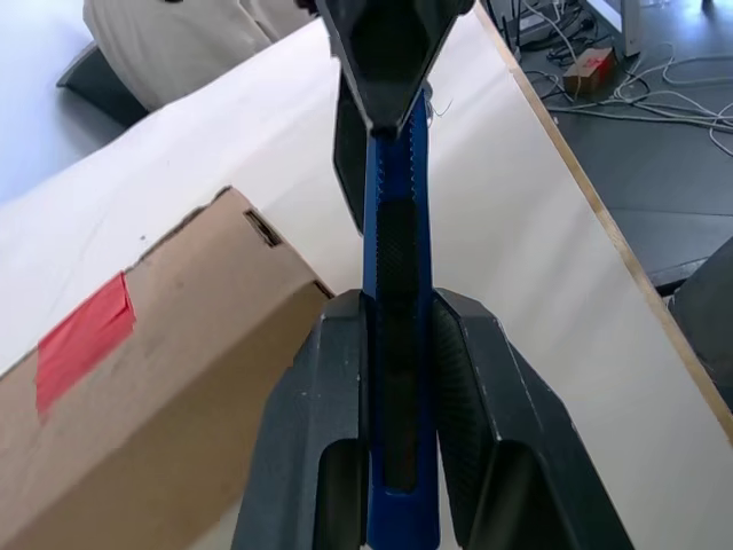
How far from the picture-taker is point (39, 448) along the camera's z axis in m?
0.139

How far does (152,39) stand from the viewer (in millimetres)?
886

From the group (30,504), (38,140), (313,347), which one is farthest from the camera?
(38,140)

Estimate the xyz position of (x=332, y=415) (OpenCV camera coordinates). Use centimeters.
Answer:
(-0.5, 1.9, 6.1)

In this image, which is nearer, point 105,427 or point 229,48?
point 105,427

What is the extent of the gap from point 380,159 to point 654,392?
0.329ft

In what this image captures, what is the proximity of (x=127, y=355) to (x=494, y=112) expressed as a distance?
0.751 feet

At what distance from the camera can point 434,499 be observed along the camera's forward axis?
8.2cm

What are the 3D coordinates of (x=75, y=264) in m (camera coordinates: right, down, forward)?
(-0.300, -0.013, 0.461)

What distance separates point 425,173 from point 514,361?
0.052 metres

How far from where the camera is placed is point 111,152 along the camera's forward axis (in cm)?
79.8

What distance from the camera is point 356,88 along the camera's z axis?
0.099m

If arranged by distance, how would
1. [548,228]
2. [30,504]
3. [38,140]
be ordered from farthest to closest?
1. [38,140]
2. [548,228]
3. [30,504]

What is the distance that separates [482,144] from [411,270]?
0.178 meters

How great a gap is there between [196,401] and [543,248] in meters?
0.139

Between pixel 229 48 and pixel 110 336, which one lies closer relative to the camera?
pixel 110 336

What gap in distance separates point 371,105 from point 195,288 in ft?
0.324

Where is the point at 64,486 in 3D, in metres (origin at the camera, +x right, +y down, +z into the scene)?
(-0.086, 0.060, 0.126)

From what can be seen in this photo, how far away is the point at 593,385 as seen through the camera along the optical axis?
0.135 metres

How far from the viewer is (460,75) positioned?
12.56 inches

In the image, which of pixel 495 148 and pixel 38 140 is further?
pixel 38 140

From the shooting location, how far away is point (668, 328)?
0.446 ft

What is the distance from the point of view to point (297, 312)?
13.2 cm
